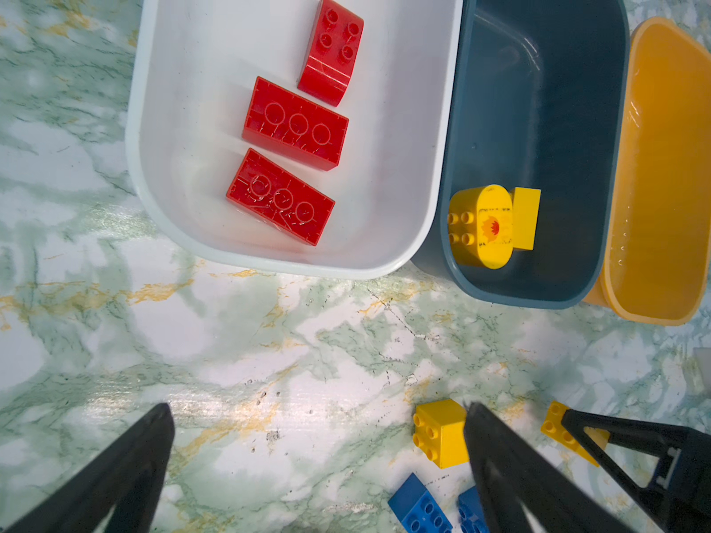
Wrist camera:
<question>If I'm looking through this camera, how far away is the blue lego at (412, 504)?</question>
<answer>24.2 centimeters.</answer>
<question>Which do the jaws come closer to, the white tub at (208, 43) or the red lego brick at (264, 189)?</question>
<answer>The red lego brick.</answer>
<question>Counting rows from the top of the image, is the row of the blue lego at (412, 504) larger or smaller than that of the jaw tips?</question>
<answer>Larger.</answer>
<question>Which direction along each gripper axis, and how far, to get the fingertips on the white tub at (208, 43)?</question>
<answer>Left 6.8 centimeters; up 11.2 centimeters; forward 16.7 centimeters.</answer>
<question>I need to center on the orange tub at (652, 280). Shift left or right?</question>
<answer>Right.</answer>
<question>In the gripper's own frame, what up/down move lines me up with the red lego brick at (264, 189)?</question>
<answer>Up 3.3 centimeters.</answer>
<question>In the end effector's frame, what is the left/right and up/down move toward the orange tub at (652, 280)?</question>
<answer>Right 36.0 centimeters; down 8.5 centimeters.</answer>
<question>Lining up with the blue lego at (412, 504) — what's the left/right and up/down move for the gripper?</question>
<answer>Right 7.9 centimeters; down 19.5 centimeters.</answer>
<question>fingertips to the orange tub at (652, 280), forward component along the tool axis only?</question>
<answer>20.2 centimeters.</answer>
